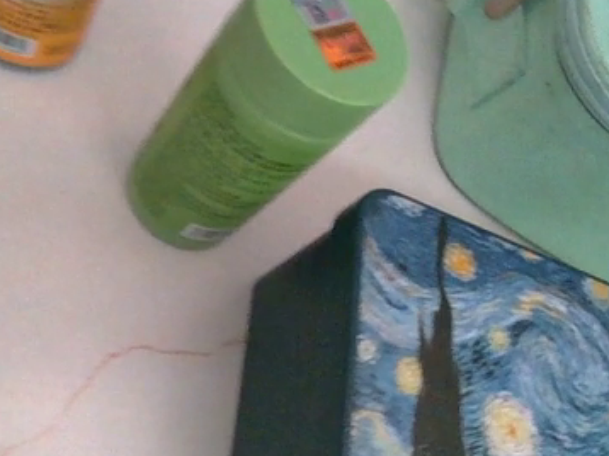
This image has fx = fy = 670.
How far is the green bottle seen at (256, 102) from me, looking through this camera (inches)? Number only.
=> 7.3
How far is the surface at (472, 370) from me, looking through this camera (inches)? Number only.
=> 8.2
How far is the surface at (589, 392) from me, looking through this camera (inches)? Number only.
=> 9.2
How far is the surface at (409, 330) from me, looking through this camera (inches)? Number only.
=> 8.0
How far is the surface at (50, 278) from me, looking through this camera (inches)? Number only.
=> 8.8
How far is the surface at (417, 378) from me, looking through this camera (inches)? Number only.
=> 7.7
